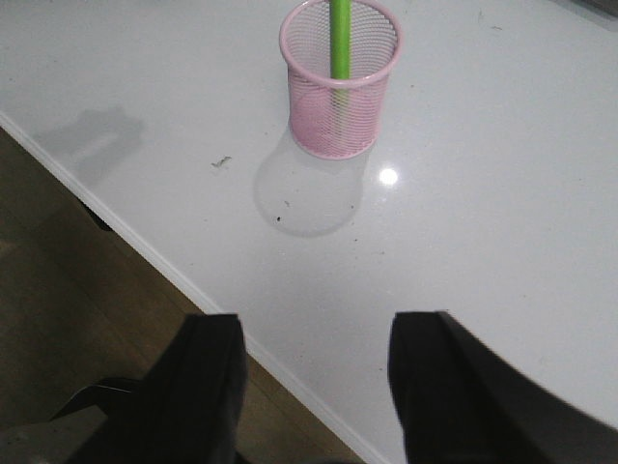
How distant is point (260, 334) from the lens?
346mm

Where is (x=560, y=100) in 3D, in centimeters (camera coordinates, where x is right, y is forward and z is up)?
(23.5, 44.3, 11.1)

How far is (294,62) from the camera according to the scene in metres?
0.329

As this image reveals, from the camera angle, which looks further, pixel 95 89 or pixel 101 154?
pixel 95 89

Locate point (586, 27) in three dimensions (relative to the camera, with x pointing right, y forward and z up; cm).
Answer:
(28.4, 48.4, 19.5)

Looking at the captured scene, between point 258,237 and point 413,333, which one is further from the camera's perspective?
point 258,237

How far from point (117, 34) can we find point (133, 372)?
33.03 inches

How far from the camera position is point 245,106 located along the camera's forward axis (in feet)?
1.441

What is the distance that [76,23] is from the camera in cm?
48.5

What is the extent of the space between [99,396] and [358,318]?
802 mm

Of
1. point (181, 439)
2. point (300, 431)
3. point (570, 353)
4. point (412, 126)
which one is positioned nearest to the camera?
point (181, 439)

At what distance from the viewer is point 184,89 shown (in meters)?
0.448

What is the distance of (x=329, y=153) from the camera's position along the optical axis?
1.327ft

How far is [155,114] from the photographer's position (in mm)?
434

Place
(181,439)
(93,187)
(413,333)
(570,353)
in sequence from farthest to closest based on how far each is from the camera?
(93,187) > (570,353) > (413,333) > (181,439)

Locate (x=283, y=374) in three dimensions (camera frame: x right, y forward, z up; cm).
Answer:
(-1.6, 33.4, -10.8)

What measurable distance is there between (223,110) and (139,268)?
2.853ft

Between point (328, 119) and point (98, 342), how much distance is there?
98.1cm

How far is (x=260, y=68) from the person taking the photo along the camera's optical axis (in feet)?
1.508

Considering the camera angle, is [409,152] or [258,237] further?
[409,152]

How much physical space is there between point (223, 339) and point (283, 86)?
38.2 cm

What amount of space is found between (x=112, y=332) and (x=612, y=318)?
1.057m

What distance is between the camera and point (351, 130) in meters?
0.377
